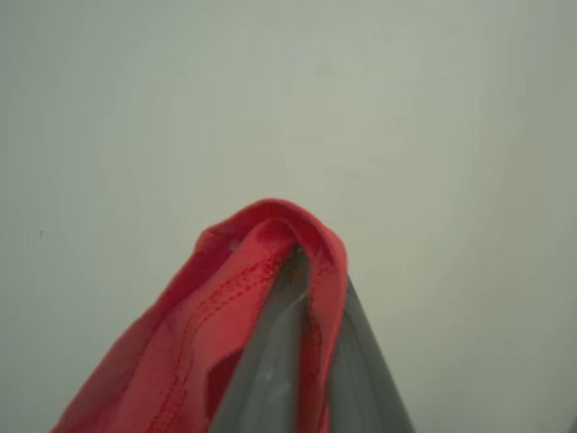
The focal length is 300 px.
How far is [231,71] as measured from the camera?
423 mm

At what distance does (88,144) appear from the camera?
1.419ft

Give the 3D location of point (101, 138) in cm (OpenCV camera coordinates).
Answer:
(-25.1, -10.6, 43.2)

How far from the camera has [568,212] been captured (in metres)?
0.472

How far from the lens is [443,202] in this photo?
1.545ft

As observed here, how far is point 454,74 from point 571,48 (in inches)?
8.57

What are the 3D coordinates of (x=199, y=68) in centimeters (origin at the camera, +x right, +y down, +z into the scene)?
(-11.7, -19.7, 42.0)

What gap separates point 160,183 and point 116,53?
172 mm

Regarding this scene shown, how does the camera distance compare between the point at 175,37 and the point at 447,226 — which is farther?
the point at 447,226

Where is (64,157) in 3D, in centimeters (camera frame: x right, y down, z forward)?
(-30.3, -8.0, 43.4)

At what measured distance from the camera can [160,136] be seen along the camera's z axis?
43.4 centimetres

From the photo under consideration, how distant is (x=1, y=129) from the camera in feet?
1.364

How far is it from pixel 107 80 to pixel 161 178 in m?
0.139

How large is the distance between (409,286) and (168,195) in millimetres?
419

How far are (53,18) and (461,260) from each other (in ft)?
2.285

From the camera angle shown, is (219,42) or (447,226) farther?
(447,226)

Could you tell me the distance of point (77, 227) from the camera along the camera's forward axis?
17.69 inches

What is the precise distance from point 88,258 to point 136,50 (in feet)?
0.976

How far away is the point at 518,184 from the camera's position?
468 mm

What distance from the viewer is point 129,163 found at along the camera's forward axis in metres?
0.439
